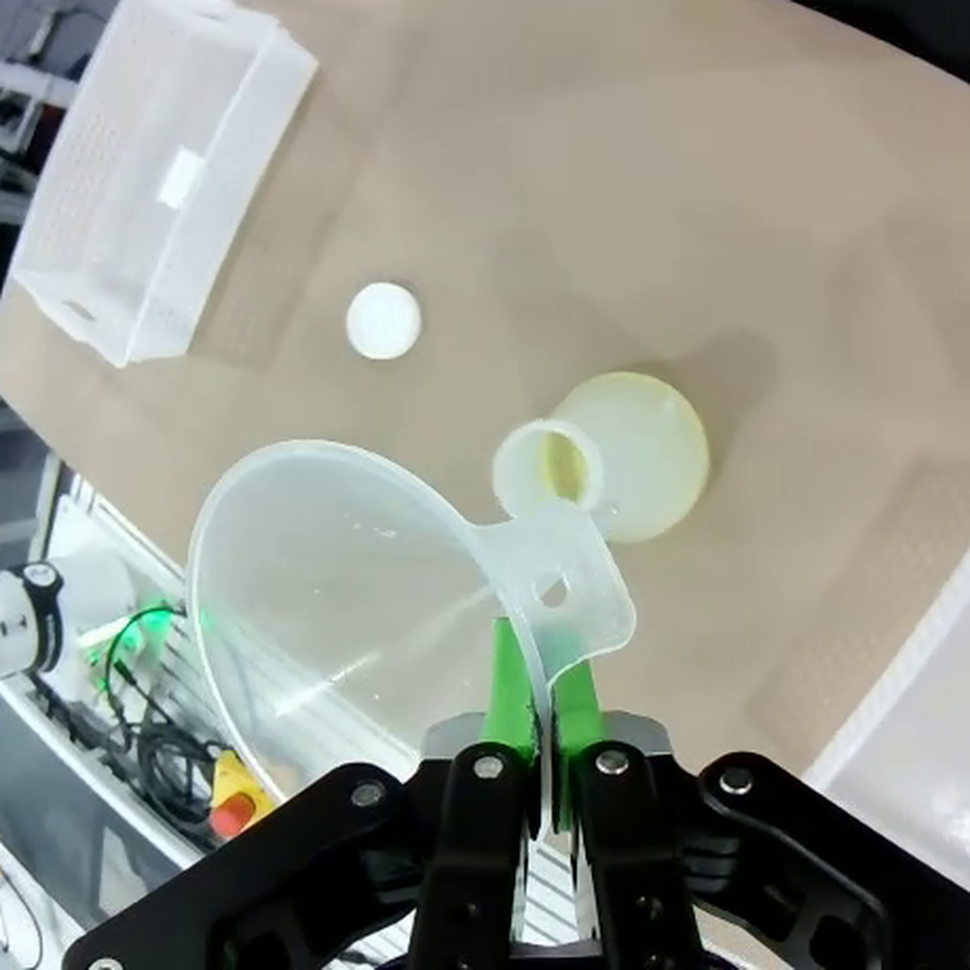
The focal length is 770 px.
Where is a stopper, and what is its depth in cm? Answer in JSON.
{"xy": [385, 322], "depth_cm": 52.4}
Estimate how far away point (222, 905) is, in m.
0.081
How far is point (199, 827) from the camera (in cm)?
79.8
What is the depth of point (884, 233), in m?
0.411
